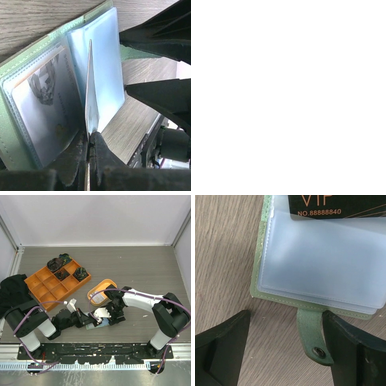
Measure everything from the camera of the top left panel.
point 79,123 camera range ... 15.8 centimeters
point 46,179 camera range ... 3.4 centimeters
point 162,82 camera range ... 25.9 centimeters
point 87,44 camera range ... 15.3 centimeters
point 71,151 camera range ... 10.1 centimeters
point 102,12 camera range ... 18.6 centimeters
